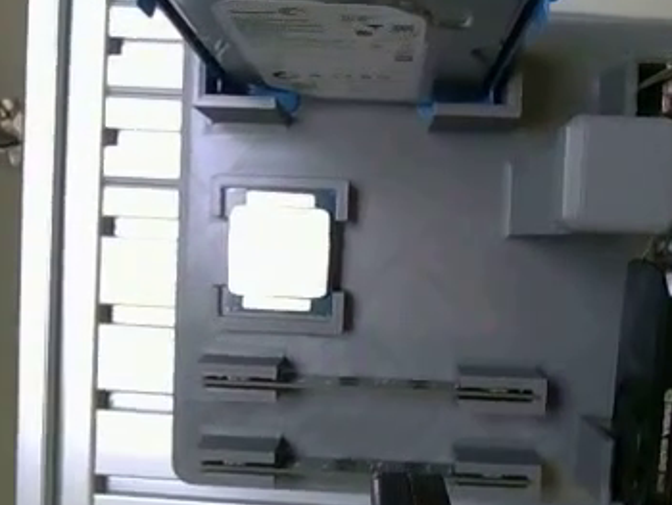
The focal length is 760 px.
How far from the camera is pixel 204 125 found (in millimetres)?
334

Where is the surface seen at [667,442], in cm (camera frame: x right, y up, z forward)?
(11.2, -6.5, 25.1)

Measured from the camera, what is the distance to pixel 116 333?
0.345 meters

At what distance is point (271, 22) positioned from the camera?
0.738 ft

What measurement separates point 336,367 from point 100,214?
0.128 meters

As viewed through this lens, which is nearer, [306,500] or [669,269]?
[669,269]

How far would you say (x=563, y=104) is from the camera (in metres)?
0.323

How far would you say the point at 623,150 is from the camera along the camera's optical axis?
185 mm

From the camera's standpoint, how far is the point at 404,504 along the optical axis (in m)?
0.136

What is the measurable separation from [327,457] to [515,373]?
9.0 cm

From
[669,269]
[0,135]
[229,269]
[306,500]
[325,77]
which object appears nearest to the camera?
[669,269]

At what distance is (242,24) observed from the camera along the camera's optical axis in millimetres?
228

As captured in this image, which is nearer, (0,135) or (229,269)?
(229,269)

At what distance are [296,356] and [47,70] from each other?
17.1cm

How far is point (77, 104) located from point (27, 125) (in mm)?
25

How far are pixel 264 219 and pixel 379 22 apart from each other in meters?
0.118

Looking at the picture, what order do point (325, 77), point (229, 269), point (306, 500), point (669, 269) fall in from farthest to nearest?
1. point (306, 500)
2. point (229, 269)
3. point (325, 77)
4. point (669, 269)

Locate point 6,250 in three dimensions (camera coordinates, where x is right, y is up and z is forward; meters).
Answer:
(-0.538, 0.002, 1.242)

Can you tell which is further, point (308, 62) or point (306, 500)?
point (306, 500)

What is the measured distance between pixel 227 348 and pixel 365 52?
14.6cm

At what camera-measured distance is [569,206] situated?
18.9cm

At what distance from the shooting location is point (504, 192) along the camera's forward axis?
1.065ft

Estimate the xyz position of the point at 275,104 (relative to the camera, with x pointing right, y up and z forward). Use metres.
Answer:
(-0.023, 0.056, 0.293)
